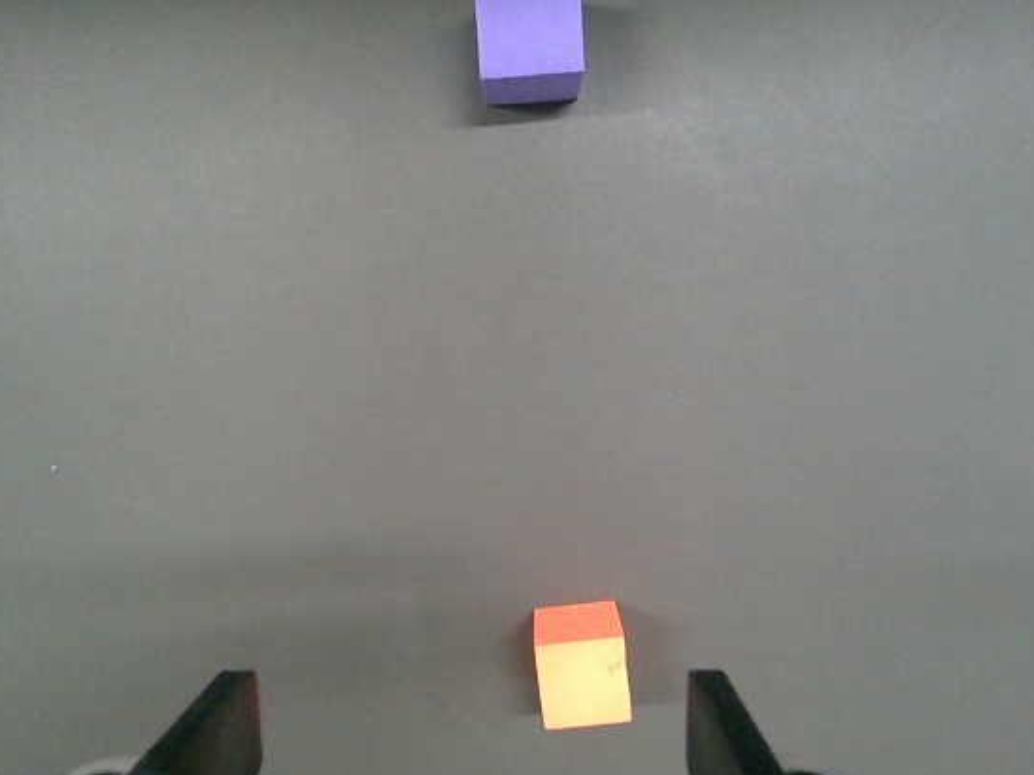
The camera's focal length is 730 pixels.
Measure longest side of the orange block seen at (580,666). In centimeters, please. 8.5cm
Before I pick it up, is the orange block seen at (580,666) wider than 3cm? yep
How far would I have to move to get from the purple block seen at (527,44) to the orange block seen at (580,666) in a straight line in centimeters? 39.0cm
